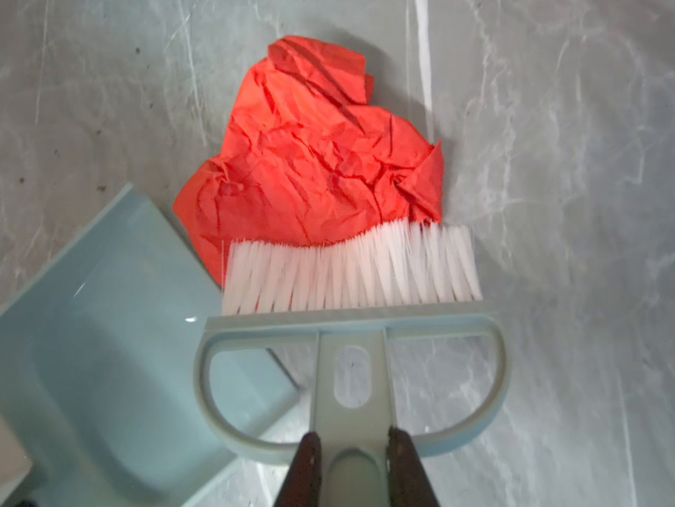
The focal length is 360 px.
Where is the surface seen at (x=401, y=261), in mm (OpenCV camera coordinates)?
(26, 3, 144)

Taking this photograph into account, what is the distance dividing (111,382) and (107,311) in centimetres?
3.4

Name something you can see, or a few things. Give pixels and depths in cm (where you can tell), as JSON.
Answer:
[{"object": "pale blue-grey brush", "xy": [354, 323]}, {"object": "crumpled red paper scrap", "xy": [315, 155], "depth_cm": 15.8}]

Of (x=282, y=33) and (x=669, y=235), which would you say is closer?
(x=669, y=235)

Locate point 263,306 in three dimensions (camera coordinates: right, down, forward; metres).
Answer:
(-0.027, 0.018, 0.135)

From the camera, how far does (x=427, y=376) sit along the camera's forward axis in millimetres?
159

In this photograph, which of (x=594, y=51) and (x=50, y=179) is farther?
(x=50, y=179)

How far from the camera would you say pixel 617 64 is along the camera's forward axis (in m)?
0.145

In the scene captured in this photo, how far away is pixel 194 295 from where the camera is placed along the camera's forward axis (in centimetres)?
18.6

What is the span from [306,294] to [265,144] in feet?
0.225

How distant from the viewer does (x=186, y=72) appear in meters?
0.193

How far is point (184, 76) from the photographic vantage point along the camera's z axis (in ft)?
0.634

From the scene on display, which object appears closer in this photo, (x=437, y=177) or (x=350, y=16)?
(x=437, y=177)

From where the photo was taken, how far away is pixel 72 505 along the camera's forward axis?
0.179 metres

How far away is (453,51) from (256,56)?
0.097 metres

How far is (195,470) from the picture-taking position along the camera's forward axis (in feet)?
0.597

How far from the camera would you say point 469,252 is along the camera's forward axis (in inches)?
5.67

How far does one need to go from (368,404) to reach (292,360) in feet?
0.279
